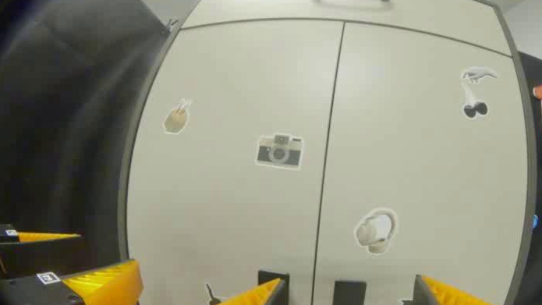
1. ok so the spot at (381, 300) and the spot at (225, 271), which one is further away from the camera in this shot
the spot at (225, 271)
2. The spot at (302, 236) — depth?
231 mm
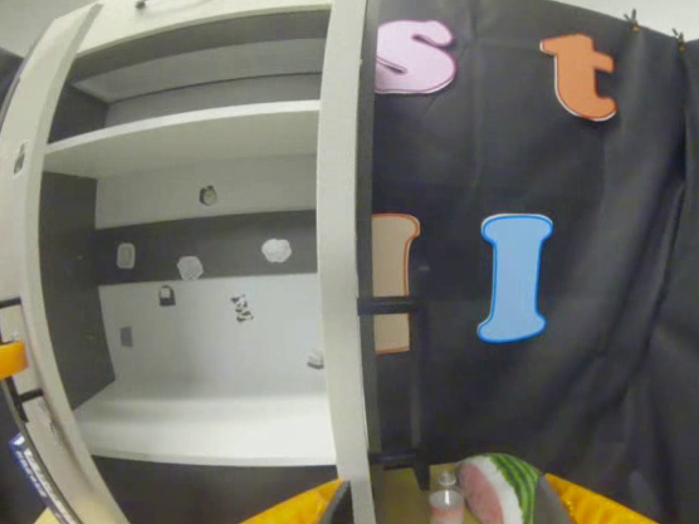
3. ok so the spot at (654, 107) and the spot at (110, 449), which one is further away from the camera in this shot
the spot at (654, 107)
4. The spot at (580, 498) — depth?
94 mm
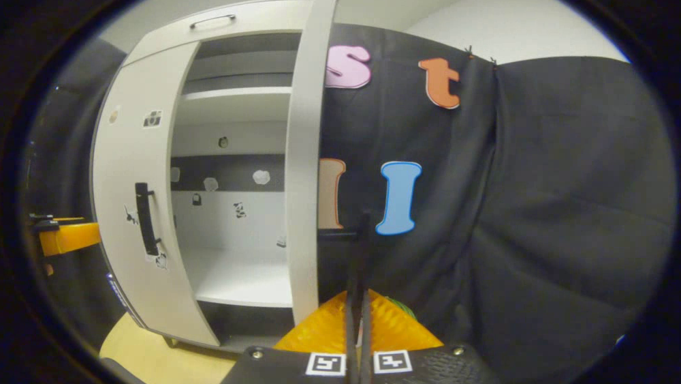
5. ok so the spot at (465, 241) and the spot at (358, 71), which one is further away from the camera in this shot
the spot at (465, 241)
6. The spot at (222, 68) — depth?
441 mm
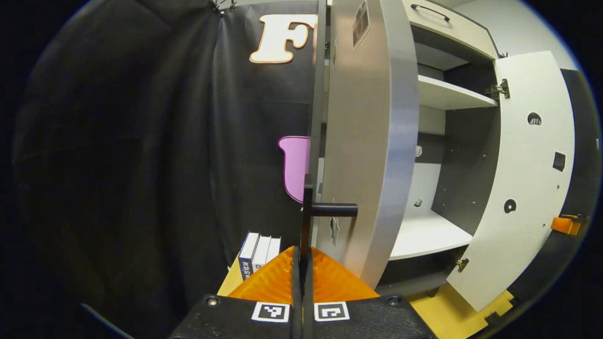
7. ok so the spot at (279, 293) and the spot at (389, 277), which one is further away from the camera in this shot
the spot at (389, 277)
8. The spot at (172, 60) — depth?
402 mm
